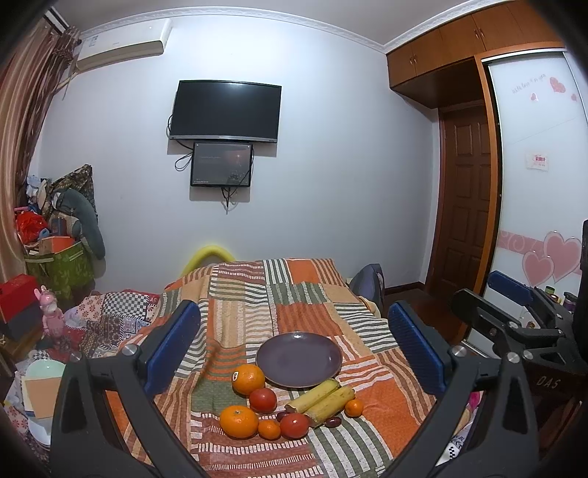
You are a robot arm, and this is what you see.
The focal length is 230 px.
Q1. Need depth of the spot at [440, 310] from the camera.
A1. Along the camera's viewing axis, the spot at [440, 310] is 1.79 m out.

Q2. The spot at [280, 200] — depth?
A2. The spot at [280, 200] lies at roughly 1.59 m from the camera.

Q3. Kindly provide the distance between the striped patchwork cloth @ [243, 313] and the TV @ [225, 110].
A3. Measured in 3D, the distance from the striped patchwork cloth @ [243, 313] to the TV @ [225, 110] is 1.27 m.

Q4. Which one is closer to the lens, the empty purple plate @ [298, 359] or the wooden door @ [465, 199], in this image?
A4. Between the empty purple plate @ [298, 359] and the wooden door @ [465, 199], the lens is nearest to the empty purple plate.

Q5. What's the depth to the striped patchwork cloth @ [243, 313]?
A5. The striped patchwork cloth @ [243, 313] is at a depth of 0.65 m.

Q6. Which is farther from the spot the photo was taken from, the spot at [335, 285] or the TV @ [225, 110]?
A6. Comparing the TV @ [225, 110] and the spot at [335, 285], the more distant object is the TV @ [225, 110].

Q7. For this image, determine the depth of the spot at [415, 159].
A7. The distance from the camera to the spot at [415, 159] is 1.92 m.

Q8. Depth estimate for the spot at [404, 70], please.
A8. The camera is separated from the spot at [404, 70] by 1.43 m.

